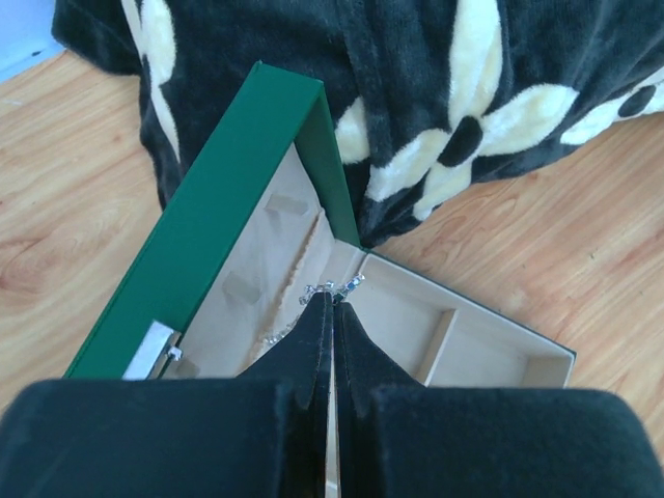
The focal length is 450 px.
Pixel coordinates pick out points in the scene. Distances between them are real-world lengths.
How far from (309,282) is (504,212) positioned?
20.7 centimetres

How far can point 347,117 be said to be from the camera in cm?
23.8

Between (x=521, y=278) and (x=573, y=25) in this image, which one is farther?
(x=521, y=278)

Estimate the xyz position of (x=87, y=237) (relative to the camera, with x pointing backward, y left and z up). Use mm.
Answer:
(-358, 195, 9)

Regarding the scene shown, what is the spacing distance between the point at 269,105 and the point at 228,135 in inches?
0.71

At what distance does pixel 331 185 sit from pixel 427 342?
17.9cm

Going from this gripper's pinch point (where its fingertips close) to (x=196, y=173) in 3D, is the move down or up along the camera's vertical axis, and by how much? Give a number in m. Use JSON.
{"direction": "up", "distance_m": 0.046}

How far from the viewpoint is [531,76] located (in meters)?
0.253

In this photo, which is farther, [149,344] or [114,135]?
[114,135]

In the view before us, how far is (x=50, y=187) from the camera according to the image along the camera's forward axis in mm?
364

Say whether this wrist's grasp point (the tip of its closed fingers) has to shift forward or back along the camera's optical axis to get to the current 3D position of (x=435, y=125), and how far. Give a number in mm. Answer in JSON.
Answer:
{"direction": "forward", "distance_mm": 100}

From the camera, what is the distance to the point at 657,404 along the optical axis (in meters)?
0.371

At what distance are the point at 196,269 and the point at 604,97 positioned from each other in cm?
28.1

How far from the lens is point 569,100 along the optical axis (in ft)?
0.890

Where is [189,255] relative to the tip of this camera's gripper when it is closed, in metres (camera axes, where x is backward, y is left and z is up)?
(0.006, 0.046, 0.018)

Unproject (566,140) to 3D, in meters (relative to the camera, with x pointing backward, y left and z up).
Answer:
(-0.345, -0.182, 0.084)

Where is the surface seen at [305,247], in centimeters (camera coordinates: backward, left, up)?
(-26.5, 1.6, 0.1)

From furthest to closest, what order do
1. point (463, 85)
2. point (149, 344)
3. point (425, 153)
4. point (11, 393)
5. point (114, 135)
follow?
point (114, 135) → point (11, 393) → point (425, 153) → point (463, 85) → point (149, 344)

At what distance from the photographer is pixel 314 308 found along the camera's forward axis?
130 millimetres

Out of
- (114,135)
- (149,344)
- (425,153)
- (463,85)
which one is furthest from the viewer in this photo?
(114,135)

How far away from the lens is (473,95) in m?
0.246

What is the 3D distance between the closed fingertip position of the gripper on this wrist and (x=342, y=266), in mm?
163

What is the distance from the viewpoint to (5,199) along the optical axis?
0.358 metres

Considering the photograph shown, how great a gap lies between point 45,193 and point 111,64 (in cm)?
12.2

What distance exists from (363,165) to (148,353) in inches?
6.43

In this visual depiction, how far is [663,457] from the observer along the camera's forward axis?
0.361m
